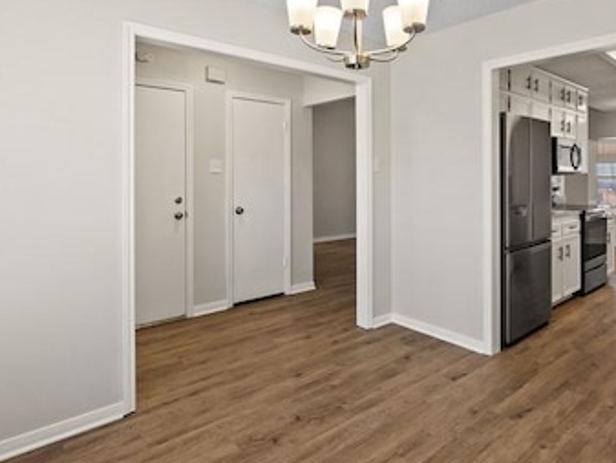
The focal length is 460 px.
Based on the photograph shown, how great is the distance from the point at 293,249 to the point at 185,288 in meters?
1.32

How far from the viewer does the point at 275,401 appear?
9.22 ft

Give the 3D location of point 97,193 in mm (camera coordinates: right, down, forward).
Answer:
(-1098, -220, 2518)

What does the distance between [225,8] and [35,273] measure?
187 centimetres

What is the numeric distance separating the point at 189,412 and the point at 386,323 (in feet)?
6.37

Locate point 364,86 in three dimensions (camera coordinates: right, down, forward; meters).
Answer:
(0.49, -1.24, 3.76)

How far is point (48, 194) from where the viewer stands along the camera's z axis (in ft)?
7.76

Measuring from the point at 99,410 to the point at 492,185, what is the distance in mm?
2837

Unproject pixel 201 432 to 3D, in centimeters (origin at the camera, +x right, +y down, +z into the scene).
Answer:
(-53, 102, 252)

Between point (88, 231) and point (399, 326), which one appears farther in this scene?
point (399, 326)

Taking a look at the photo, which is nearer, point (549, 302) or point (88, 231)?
point (88, 231)

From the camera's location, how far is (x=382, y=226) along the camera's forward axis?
400 cm

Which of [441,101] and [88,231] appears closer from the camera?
[88,231]

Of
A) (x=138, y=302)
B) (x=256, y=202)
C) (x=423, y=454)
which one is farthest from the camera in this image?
(x=256, y=202)

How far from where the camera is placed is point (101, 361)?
104 inches

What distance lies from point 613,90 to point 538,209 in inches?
133

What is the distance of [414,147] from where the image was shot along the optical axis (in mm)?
3771

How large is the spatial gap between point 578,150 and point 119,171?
452cm

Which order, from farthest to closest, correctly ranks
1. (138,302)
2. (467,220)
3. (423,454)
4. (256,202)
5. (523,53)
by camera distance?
(256,202) → (138,302) → (467,220) → (523,53) → (423,454)

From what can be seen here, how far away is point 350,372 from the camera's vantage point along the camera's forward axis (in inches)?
124

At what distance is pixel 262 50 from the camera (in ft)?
9.97

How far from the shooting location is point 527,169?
3.51m

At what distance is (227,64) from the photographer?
4492mm
